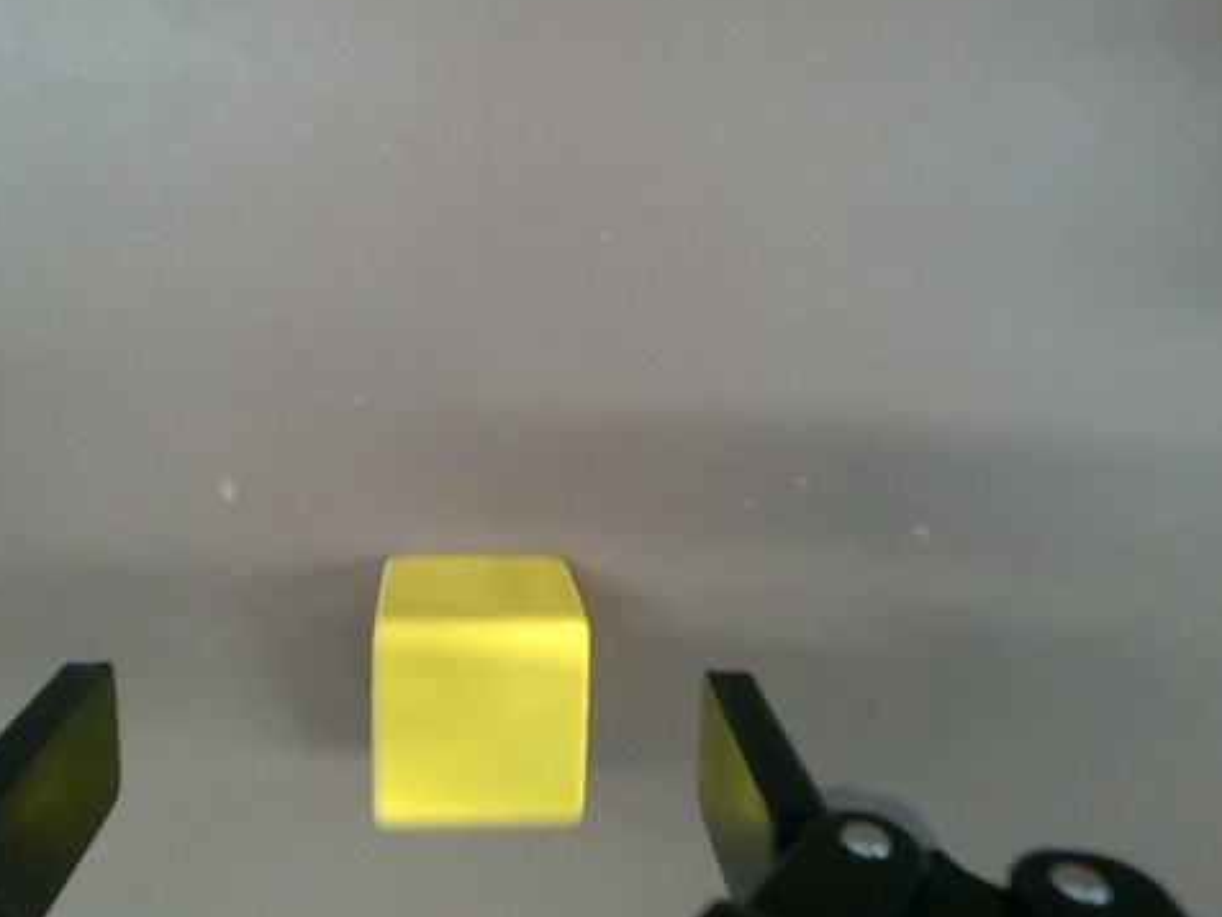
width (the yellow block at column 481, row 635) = 0.05 metres
